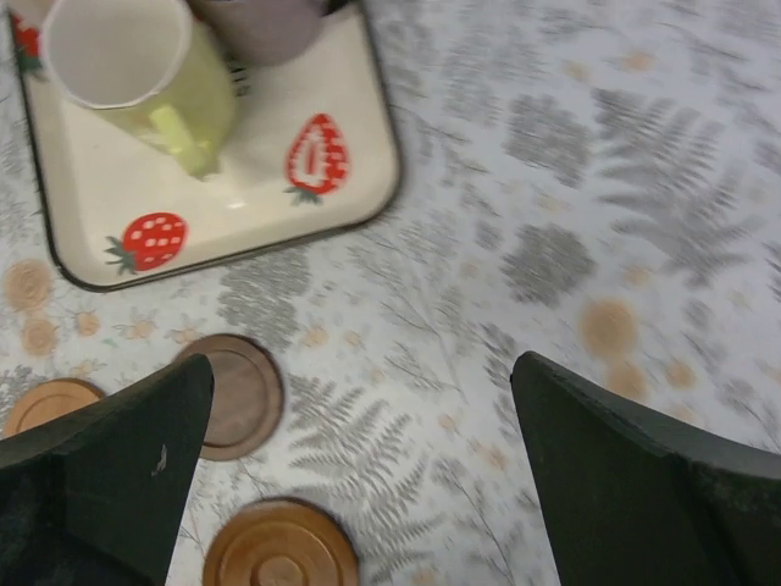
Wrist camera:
To reach the tray seen at 145,222, the hand has to go left.
Relative to the camera, the tray seen at 145,222 sits at a depth of 39.3 cm.
